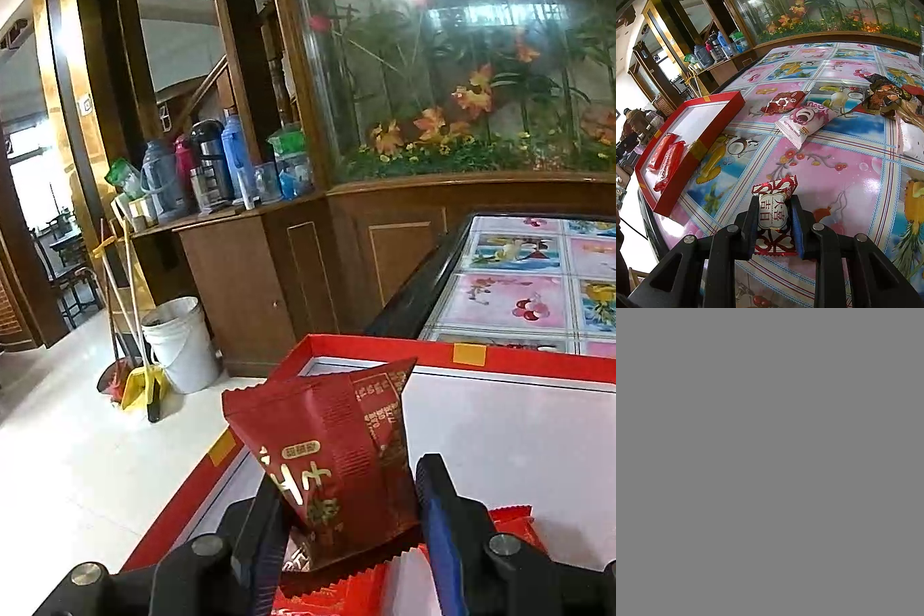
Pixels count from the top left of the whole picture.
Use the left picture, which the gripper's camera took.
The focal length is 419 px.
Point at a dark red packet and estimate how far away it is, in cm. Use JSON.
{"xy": [338, 456], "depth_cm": 10.1}
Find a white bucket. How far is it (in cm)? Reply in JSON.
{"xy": [183, 344], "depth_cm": 173.3}
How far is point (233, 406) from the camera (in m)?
0.106
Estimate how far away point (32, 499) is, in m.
1.364
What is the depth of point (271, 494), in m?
0.094
